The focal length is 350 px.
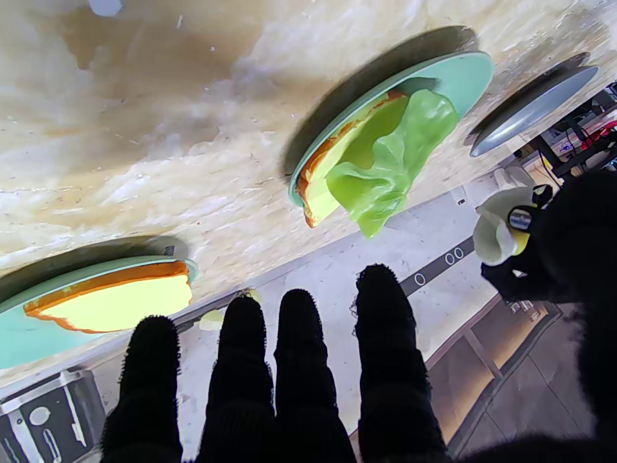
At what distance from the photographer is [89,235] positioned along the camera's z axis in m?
0.227

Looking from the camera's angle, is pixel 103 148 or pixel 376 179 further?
pixel 376 179

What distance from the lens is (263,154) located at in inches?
9.51

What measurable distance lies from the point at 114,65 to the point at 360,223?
0.670 feet

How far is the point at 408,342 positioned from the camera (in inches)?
3.88

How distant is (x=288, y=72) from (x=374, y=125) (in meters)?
0.070

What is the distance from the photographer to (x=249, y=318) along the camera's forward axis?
0.373ft

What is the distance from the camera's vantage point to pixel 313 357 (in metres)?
0.103

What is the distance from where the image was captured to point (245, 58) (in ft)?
0.512

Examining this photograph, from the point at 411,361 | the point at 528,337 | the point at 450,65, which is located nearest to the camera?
the point at 411,361

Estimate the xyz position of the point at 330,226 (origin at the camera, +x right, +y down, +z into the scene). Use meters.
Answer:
(0.035, -0.009, 0.564)

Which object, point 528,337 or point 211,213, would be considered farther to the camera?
point 528,337

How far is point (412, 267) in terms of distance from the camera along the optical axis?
81.0 cm

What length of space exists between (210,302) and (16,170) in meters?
0.467

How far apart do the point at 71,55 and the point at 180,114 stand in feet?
0.174

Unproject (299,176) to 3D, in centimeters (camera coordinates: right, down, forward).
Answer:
(-0.6, -4.0, 25.7)

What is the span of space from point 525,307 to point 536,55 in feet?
2.496

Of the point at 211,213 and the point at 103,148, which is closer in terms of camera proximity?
the point at 103,148

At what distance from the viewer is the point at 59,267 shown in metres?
0.245

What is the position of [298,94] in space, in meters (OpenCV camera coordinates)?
(-0.005, -0.077, 0.198)

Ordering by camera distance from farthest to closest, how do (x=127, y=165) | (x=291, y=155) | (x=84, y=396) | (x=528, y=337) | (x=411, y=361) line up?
(x=528, y=337) > (x=84, y=396) > (x=291, y=155) > (x=127, y=165) > (x=411, y=361)

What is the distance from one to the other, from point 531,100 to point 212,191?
0.382m

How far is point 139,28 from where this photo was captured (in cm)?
12.1
